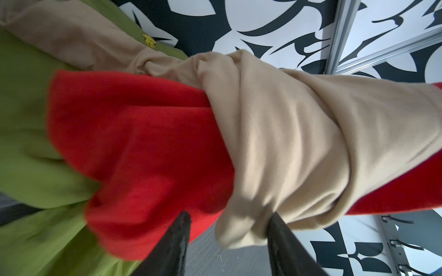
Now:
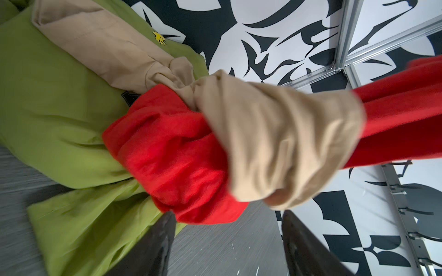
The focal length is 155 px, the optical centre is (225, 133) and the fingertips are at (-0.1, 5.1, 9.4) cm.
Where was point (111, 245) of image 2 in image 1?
[86, 271]
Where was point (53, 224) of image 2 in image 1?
[16, 252]
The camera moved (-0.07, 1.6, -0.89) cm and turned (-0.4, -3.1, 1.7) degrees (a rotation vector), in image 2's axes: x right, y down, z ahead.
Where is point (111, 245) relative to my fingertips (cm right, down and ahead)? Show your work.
In image 1: (86, 271)
Lens distortion: small
Without the rotation = (86, 271) rotated by (0.4, 3.1, -1.7) degrees = (105, 267)
Disparity in y = 267 - 245 = 22 px
Pixels from centre = 267 - 133 = 134 px
Depth = (focal length · move down - pixels from centre · move ahead) / disparity = (155 · 1.6 - 134 · (-0.89)) / 22 = (248 - (-119.26)) / 22 = 367.26 / 22 = 16.7 cm
Right of the camera ≈ -12.4 cm
Down from the camera ≈ 11.4 cm
Offset = (right, down, depth) - fingertips = (-12.4, 11.4, 16.7) - (-0.1, 5.1, 9.4) = (-12.3, 6.3, 7.3) cm
Is that point where the fingertips would close? no
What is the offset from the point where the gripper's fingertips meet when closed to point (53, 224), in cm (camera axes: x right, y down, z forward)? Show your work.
In image 1: (16, 252)
Lens distortion: small
Without the rotation = (16, 252) rotated by (0.4, 3.1, -1.7) degrees = (42, 248)
Disparity in y = 248 - 224 = 24 px
Pixels from centre = 248 - 133 = 115 px
Depth = (focal length · move down - pixels from centre · move ahead) / disparity = (155 · 1.6 - 115 · (-0.89)) / 24 = (248 - (-102.35)) / 24 = 350.35 / 24 = 14.6 cm
Right of the camera ≈ -16.2 cm
Down from the camera ≈ 8.1 cm
Offset = (right, down, depth) - fingertips = (-16.2, 8.1, 14.6) - (-0.1, 5.1, 9.4) = (-16.1, 3.0, 5.2) cm
Is that point where the fingertips would close? no
